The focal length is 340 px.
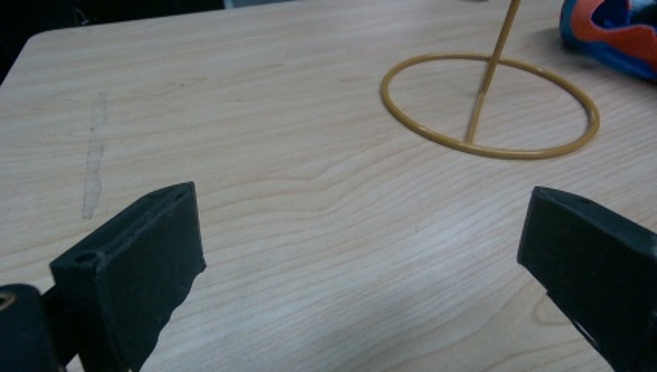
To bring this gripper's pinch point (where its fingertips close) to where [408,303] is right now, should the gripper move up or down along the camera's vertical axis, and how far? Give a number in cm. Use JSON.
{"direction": "down", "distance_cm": 4.2}

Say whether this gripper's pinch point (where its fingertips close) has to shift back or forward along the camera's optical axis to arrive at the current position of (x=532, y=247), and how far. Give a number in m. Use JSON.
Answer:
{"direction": "back", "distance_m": 0.025}

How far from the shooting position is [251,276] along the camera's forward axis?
0.152m

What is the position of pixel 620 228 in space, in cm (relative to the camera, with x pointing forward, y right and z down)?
(6.7, 5.9, 0.9)

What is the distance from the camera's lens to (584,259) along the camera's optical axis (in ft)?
0.237

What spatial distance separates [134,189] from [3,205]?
6.9 cm

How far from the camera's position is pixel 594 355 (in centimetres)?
12.6

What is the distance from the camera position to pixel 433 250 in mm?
162

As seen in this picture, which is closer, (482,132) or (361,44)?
(482,132)

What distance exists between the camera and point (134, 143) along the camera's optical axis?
228mm

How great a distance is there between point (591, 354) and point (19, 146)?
0.339 metres

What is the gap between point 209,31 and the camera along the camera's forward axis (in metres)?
0.382

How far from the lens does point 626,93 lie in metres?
0.274

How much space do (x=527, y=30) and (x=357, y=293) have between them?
1.288 ft

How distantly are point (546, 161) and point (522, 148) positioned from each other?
16 millimetres

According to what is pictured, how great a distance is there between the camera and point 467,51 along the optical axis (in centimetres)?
33.8

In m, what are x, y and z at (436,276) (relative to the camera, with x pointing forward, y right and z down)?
(0.151, 0.048, 0.041)

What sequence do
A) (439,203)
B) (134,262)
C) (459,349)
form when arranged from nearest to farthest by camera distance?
(134,262), (459,349), (439,203)

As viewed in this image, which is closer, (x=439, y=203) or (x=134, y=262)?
(x=134, y=262)

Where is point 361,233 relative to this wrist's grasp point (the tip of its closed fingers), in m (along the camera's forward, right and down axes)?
(0.057, 0.007, 0.016)

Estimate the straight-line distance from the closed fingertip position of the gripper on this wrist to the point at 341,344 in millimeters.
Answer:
56

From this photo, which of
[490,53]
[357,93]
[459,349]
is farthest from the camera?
[490,53]

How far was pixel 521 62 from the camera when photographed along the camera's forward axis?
30.8 centimetres

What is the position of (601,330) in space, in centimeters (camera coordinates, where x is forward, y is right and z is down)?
(6.9, 5.6, 3.0)

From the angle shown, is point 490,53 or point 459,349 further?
point 490,53

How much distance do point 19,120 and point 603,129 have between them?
0.427 meters

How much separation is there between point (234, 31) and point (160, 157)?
0.228 m
